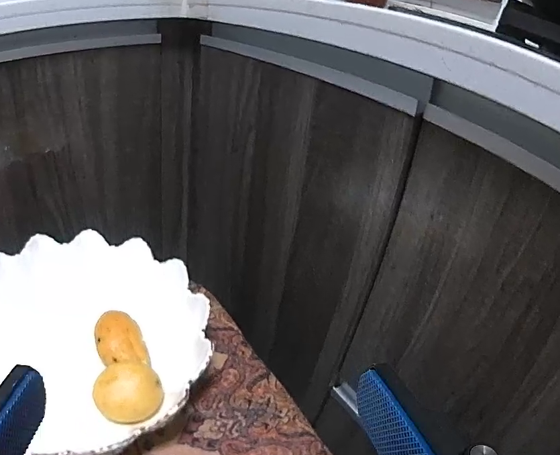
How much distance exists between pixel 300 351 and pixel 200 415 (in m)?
0.195

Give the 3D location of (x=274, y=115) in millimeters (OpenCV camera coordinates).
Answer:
(-3, -122, 445)

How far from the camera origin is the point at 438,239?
327 mm

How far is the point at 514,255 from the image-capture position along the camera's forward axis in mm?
272

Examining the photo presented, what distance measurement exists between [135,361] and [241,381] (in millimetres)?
116

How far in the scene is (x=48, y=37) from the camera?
42.2 centimetres

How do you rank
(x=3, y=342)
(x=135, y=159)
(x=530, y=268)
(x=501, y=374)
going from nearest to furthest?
(x=530, y=268)
(x=501, y=374)
(x=3, y=342)
(x=135, y=159)

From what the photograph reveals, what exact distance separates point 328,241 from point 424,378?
170mm

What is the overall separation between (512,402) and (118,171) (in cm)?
57.9

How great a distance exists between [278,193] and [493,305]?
0.268 metres

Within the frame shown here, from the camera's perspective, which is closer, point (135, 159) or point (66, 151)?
point (66, 151)

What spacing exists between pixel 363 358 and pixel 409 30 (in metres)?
0.325

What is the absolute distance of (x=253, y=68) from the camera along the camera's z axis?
1.482 feet

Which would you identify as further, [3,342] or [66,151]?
[66,151]

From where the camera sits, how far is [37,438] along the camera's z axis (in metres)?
0.279

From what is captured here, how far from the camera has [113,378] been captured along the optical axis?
297mm

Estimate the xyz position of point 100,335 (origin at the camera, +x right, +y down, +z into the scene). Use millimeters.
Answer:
(-169, 104, 360)

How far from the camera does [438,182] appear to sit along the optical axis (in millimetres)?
314

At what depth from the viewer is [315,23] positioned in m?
0.343

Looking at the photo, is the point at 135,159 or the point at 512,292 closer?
the point at 512,292

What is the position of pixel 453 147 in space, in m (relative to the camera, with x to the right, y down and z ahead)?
(0.135, -0.061, 0.296)

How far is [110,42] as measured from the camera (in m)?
0.481

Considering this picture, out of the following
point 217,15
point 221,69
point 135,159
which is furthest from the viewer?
point 135,159
